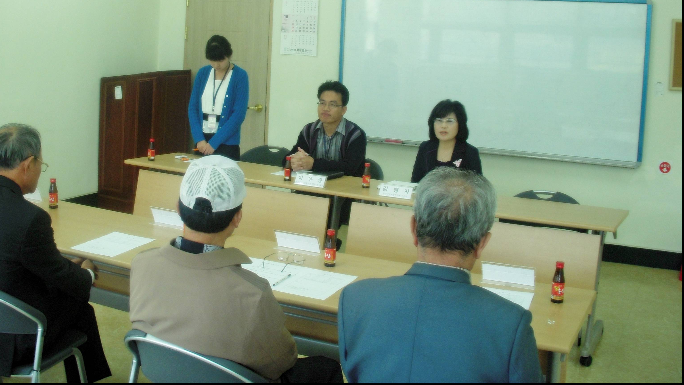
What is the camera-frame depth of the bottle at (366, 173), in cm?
484.6
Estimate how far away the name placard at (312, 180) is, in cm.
494.5
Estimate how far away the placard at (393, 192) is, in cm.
464.0
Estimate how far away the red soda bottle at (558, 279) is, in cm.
297.8
